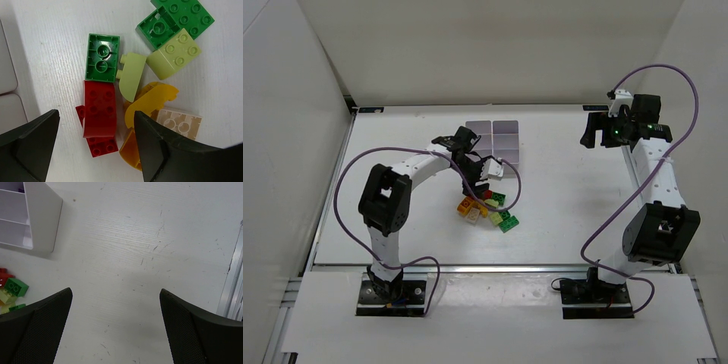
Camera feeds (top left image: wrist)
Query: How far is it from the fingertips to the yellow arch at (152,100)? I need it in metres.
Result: 0.06 metres.
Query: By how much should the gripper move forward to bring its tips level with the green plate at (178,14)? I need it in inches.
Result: 4 inches.
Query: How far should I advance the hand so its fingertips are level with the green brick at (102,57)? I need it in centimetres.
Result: 6 centimetres.
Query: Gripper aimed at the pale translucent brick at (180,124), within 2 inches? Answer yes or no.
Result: No.
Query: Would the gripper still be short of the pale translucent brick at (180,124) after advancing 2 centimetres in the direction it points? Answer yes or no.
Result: No.
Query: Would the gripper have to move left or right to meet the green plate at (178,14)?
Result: Right.
